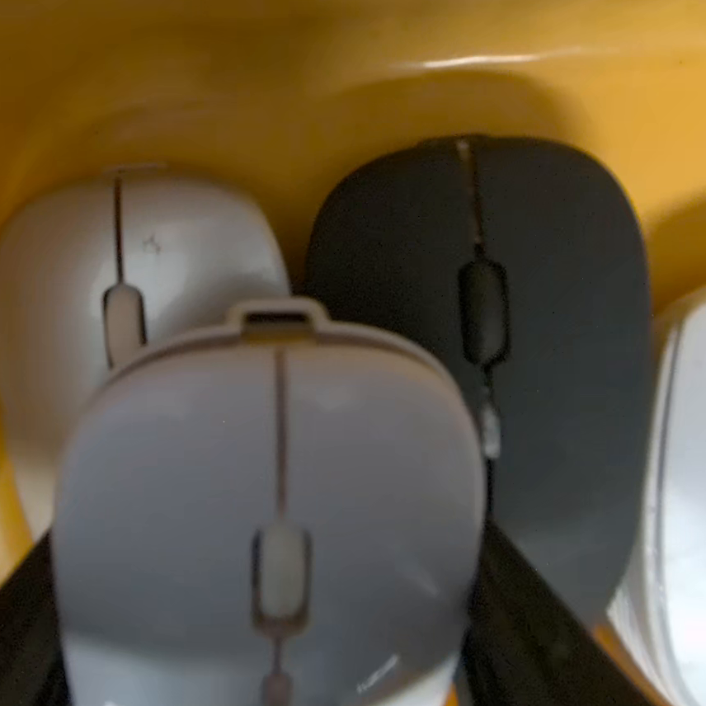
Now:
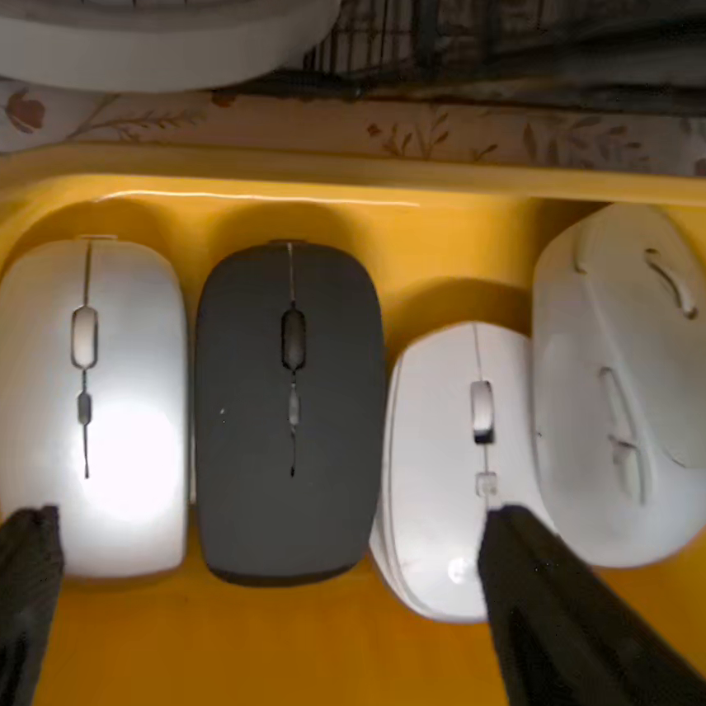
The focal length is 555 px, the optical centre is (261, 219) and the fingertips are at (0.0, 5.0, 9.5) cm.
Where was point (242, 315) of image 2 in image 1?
[384, 275]
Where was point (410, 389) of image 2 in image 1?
[699, 381]
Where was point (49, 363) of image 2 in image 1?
[73, 378]
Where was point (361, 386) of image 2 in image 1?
[612, 384]
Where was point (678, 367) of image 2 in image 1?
out of view
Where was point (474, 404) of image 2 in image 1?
out of view
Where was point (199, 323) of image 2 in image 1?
[309, 297]
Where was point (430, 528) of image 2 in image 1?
out of view
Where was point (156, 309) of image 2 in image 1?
[238, 279]
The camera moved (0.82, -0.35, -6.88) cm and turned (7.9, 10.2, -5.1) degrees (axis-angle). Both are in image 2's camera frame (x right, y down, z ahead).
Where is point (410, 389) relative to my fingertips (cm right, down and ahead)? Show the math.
Match in image 1: (699, 381)
Lens distortion: small
Without the rotation = (699, 381) rotated by (-7.9, -10.2, 5.1) degrees = (557, 477)
Disparity in x = 557 - 410 = 147 px
Pixels from centre = 557 - 261 = 296 px
Depth = (focal length * move right - pixels from centre * move ahead) / disparity = (555 * 0.82 - 296 * (-6.88)) / 147 = (455.1 - (-2036.48)) / 147 = 2491.58 / 147 = 16.9 cm
Right of the camera ≈ 4.6 cm
Down from the camera ≈ 4.9 cm
From the fingertips = (right, down, depth) - fingertips = (4.6, 4.9, 16.9) - (0.0, 5.0, 9.5) = (4.6, -0.1, 7.4) cm
Between the fingers? no
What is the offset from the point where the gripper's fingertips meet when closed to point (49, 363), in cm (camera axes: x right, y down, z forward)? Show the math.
Match in image 1: (73, 378)
Lens distortion: small
Without the rotation = (73, 378) rotated by (-7.9, -10.2, 5.1) degrees = (-79, 458)
Disparity in x = -79 - 49 = -128 px
Pixels from centre = -79 - 261 = -340 px
Depth = (focal length * move right - pixels from centre * move ahead) / disparity = (555 * 0.82 - (-340) * (-6.88)) / (-128) = (455.1 - 2339.2) / (-128) = -1884.1 / (-128) = 14.7 cm
Right of the camera ≈ -5.6 cm
Down from the camera ≈ 3.6 cm
From the fingertips = (right, down, depth) - fingertips = (-5.6, 3.6, 14.7) - (0.0, 5.0, 9.5) = (-5.6, -1.4, 5.2) cm
Between the fingers? no
